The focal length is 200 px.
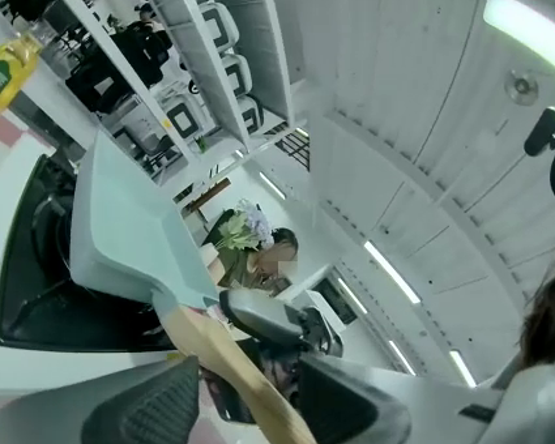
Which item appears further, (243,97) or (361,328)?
(361,328)

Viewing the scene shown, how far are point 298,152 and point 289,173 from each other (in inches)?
23.33

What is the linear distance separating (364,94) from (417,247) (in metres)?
2.080

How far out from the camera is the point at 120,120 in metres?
3.233

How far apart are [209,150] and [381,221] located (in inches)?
105.51

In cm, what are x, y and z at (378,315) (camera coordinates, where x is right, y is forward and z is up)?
(268.8, 456.3, -230.3)

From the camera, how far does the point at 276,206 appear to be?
5.571 m

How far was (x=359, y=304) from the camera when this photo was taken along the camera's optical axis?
4.823 meters

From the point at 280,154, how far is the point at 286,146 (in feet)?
1.051

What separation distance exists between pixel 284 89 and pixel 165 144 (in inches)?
44.03

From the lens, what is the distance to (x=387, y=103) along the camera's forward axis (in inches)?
71.85

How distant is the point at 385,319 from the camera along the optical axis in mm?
4497

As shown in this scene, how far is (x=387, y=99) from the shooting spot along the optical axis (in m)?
1.793

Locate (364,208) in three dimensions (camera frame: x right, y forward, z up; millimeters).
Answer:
(1448, 3260, 256)

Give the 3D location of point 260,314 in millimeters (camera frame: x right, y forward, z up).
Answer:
(-13, 152, -76)

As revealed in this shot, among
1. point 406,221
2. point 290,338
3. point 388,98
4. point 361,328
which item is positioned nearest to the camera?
point 290,338

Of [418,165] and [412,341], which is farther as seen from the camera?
[412,341]

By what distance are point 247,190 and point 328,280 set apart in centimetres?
348.5

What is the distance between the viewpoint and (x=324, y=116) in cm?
246.9

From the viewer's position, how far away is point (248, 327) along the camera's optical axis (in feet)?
0.485

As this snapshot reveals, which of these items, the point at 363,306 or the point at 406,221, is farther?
the point at 363,306

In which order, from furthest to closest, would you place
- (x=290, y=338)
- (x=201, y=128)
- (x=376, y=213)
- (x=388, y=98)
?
1. (x=376, y=213)
2. (x=388, y=98)
3. (x=201, y=128)
4. (x=290, y=338)

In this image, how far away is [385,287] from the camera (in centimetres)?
382.6
